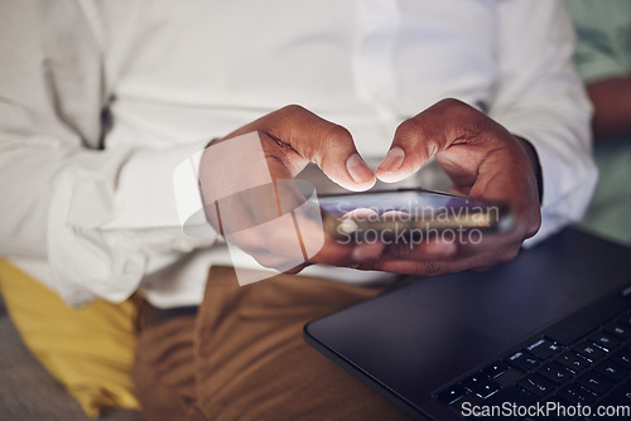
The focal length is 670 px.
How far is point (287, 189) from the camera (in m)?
0.314
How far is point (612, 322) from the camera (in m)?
0.389
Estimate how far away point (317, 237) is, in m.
0.299
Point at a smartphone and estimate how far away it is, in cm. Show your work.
Pixel: (409, 214)
Endpoints: (323, 214), (513, 214)
Apparent size = 513 - 323 = 190 px
True size ≈ 8.2 cm
Depth = focal length · true size / apparent size = 670 · 8.2 / 190 = 28.9 cm
